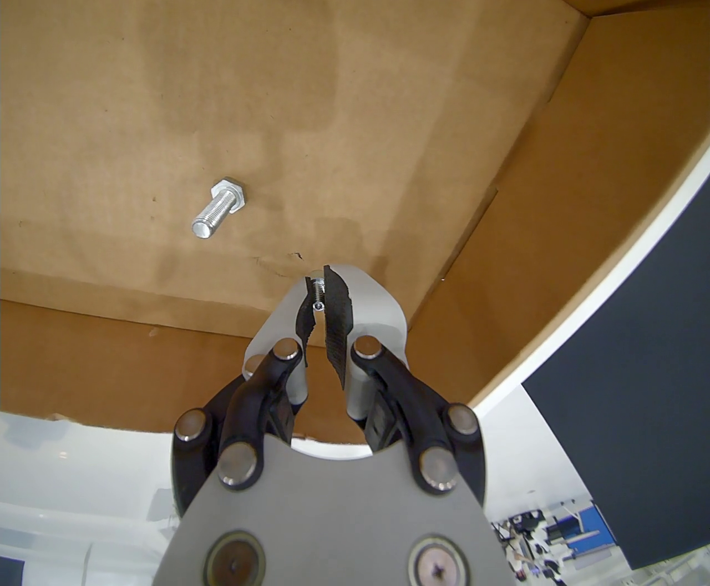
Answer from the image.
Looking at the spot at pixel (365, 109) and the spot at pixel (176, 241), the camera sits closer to the spot at pixel (365, 109).
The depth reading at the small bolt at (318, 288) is 12.7 centimeters.
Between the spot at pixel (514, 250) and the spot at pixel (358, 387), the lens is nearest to the spot at pixel (358, 387).
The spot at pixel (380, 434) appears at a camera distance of 8.2 centimeters.
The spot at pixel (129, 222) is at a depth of 12.4 centimeters.
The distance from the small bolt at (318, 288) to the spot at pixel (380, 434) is 6.8 centimeters.
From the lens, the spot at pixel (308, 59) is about 9.3 centimeters away.
